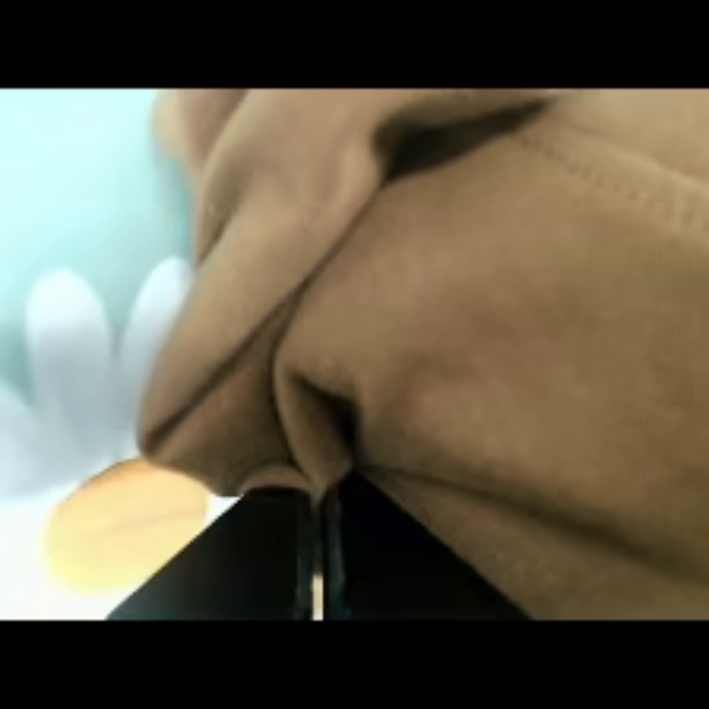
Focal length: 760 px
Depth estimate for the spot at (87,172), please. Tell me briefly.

Around 11.1 centimetres.

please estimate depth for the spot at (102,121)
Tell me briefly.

Maybe 10.8 centimetres.

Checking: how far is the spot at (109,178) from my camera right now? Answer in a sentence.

The depth is 11.4 centimetres.

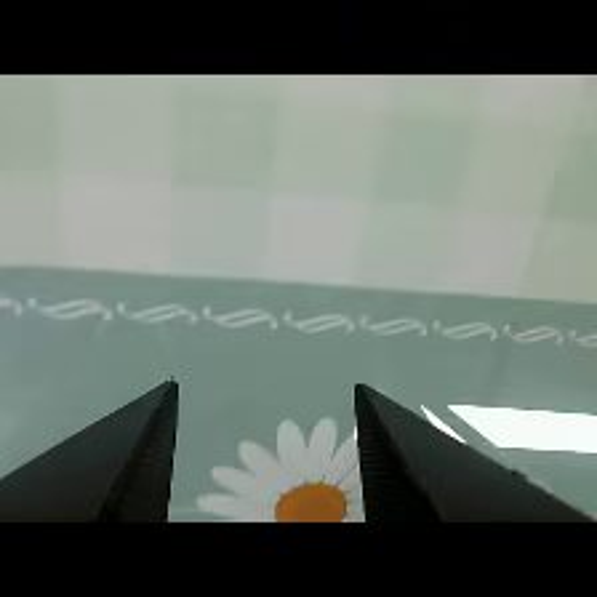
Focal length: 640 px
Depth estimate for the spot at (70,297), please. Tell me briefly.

Around 26.2 centimetres.

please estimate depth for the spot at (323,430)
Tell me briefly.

Maybe 31.2 centimetres.

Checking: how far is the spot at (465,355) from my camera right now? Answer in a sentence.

The depth is 30.6 centimetres.

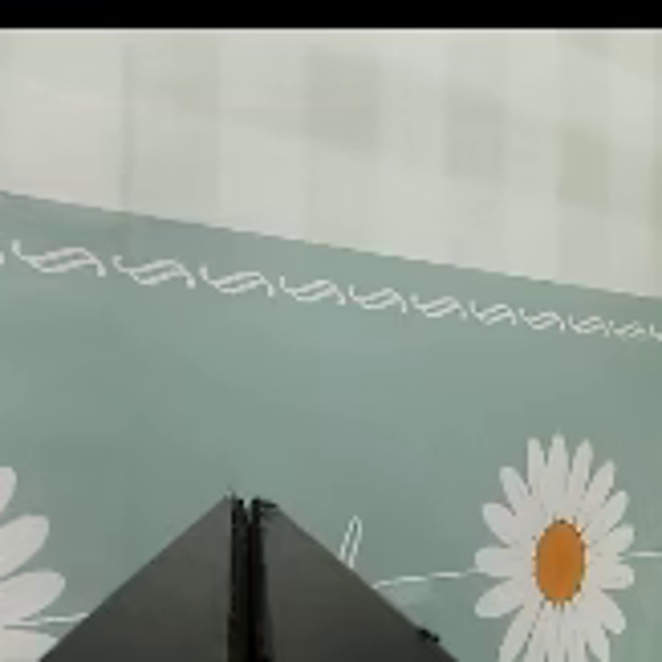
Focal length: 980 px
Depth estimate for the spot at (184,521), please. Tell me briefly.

Around 33.1 centimetres.

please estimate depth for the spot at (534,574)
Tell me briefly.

Maybe 44.8 centimetres.

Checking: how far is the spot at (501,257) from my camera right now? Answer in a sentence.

The depth is 44.7 centimetres.

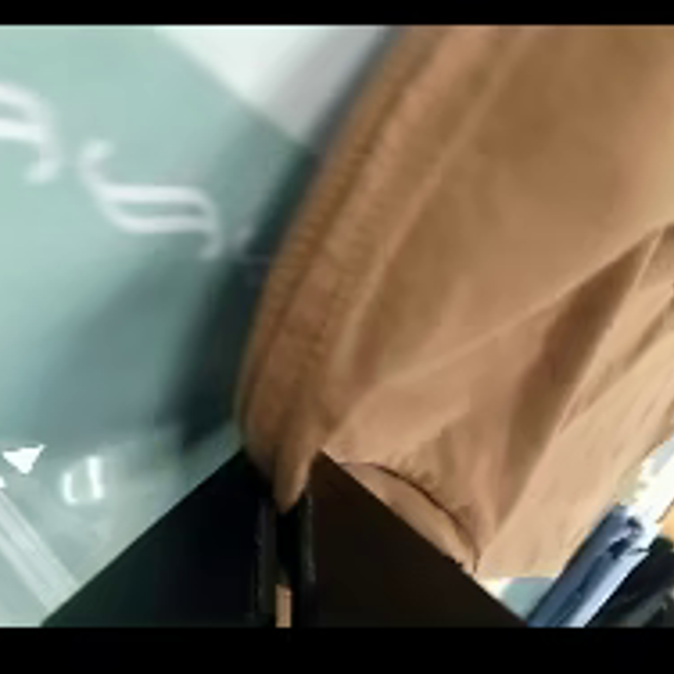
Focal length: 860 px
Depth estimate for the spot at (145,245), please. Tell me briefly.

Around 12.3 centimetres.

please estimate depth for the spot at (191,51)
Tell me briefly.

Maybe 11.0 centimetres.

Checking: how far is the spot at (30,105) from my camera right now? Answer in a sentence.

The depth is 9.7 centimetres.

